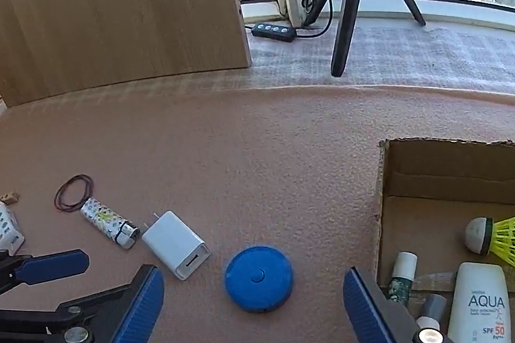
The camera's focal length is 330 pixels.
in camera coordinates (x right, y up, z forward), what is the position of the blue round disc? use centimeters. -> (0.4, -6.6, 23.0)
so where's the white plug-in charger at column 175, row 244 relative to the camera? x, y, z please, in centimeters, axes x right, y up, z forward. -> (-6.0, -4.6, 25.0)
